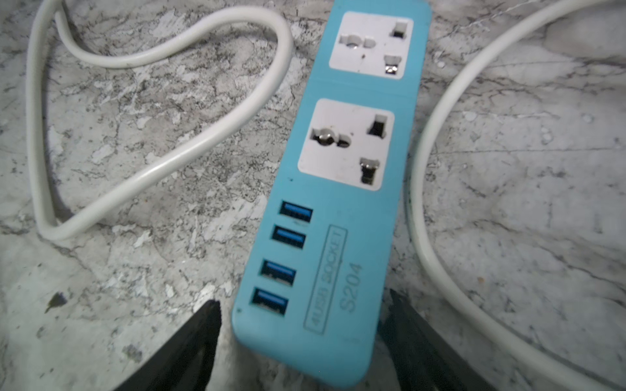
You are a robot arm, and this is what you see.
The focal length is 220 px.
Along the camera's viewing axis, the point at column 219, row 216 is 12 cm out.
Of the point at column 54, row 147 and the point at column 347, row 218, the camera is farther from the point at column 54, row 147.
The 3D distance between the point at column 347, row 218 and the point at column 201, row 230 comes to 9 cm.
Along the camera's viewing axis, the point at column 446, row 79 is 13 cm out.
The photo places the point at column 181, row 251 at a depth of 12 cm.
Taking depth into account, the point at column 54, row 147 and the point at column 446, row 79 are 26 cm apart.
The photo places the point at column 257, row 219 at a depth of 12 cm.
